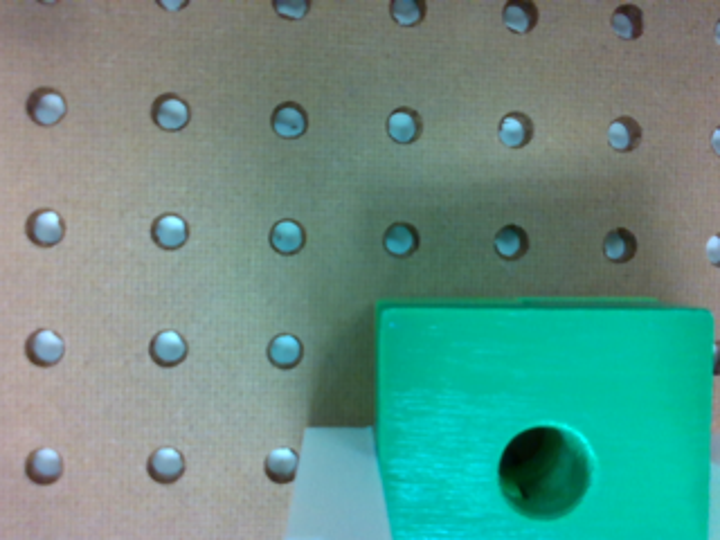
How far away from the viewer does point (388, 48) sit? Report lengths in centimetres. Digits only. 15.3
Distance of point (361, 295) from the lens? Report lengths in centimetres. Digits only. 15.4
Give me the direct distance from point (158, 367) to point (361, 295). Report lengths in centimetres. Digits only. 4.7
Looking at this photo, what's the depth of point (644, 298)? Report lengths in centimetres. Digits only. 15.9
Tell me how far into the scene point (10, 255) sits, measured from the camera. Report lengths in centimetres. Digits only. 14.6
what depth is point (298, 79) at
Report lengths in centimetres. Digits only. 15.1
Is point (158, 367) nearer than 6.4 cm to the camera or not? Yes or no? no
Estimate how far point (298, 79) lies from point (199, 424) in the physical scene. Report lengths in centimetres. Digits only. 7.8
